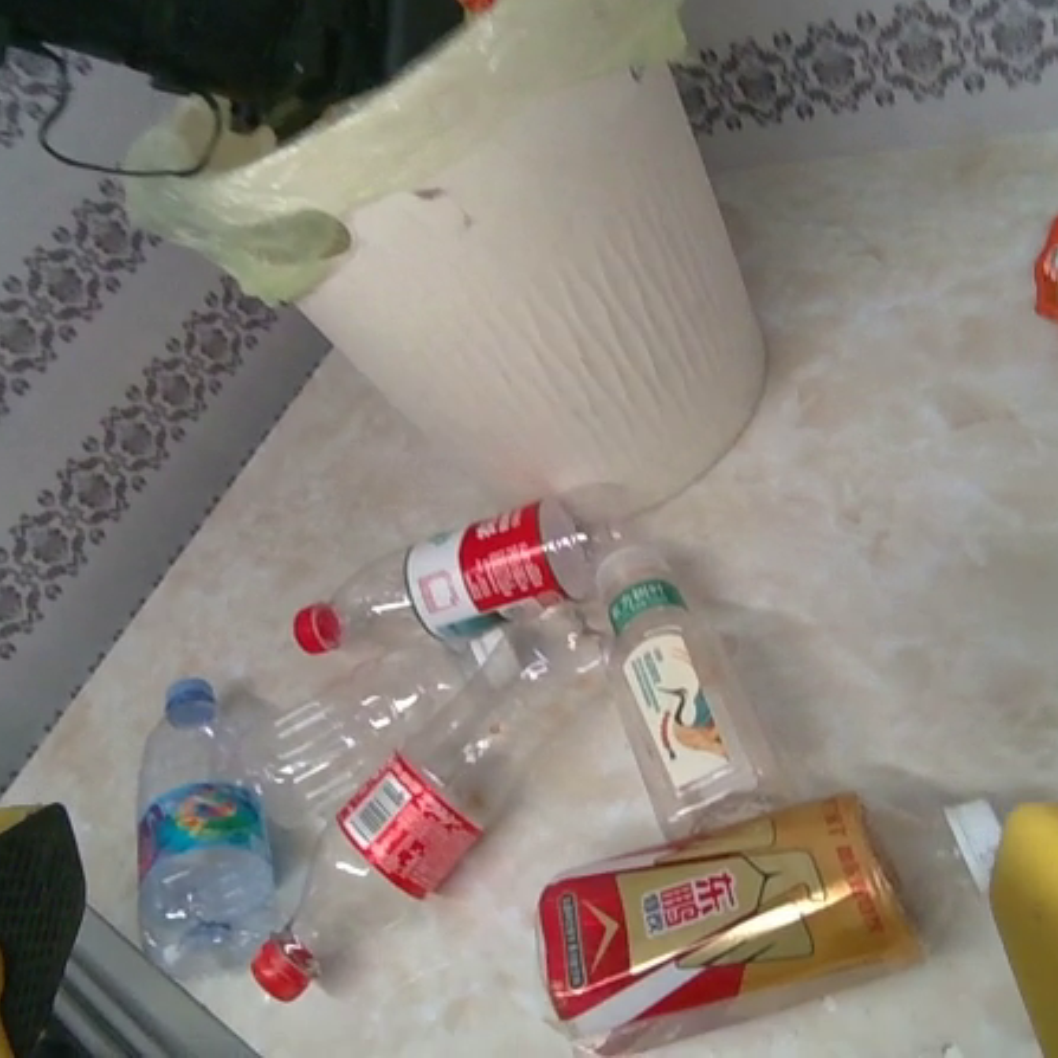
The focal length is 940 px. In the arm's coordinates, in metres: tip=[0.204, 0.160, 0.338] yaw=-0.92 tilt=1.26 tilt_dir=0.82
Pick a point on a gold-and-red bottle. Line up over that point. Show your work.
Gold-and-red bottle: pixel (720, 919)
Spot straight below the gripper: below the picture
Offset right in the picture ~ -0.064 m
Offset up in the picture ~ 0.086 m
Picture right, in the arm's axes = (cos(yaw), sin(yaw)) = (cos(-0.92), sin(-0.92)) = (0.606, -0.796)
Picture up, in the arm's axes = (-sin(yaw), cos(yaw)) = (0.796, 0.606)
Move = offset right * picture right + offset up * picture up = -0.064 * (0.606, -0.796) + 0.086 * (0.796, 0.606) = (0.030, 0.103) m
Goal = tip + move = (0.204, 0.160) + (0.030, 0.103) = (0.234, 0.263) m
Length of the move = sqrt(0.030**2 + 0.103**2) = 0.107 m
Lined up to begin with (within 0.02 m)? 0.107 >= 0.02, so no
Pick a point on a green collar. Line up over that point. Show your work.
Green collar: pixel (647, 602)
Spot straight below the gripper: below the picture
Offset right in the picture ~ -0.083 m
Offset up in the picture ~ 0.251 m
Picture right, in the arm's axes = (cos(yaw), sin(yaw)) = (cos(-0.92), sin(-0.92)) = (0.606, -0.796)
Picture up, in the arm's axes = (-sin(yaw), cos(yaw)) = (0.796, 0.606)
Move = offset right * picture right + offset up * picture up = -0.083 * (0.606, -0.796) + 0.251 * (0.796, 0.606) = (0.149, 0.218) m
Goal = tip + move = (0.204, 0.160) + (0.149, 0.218) = (0.353, 0.378) m
Length of the move = sqrt(0.149**2 + 0.218**2) = 0.264 m
Lined up to begin with (within 0.02 m)? 0.264 >= 0.02, so no
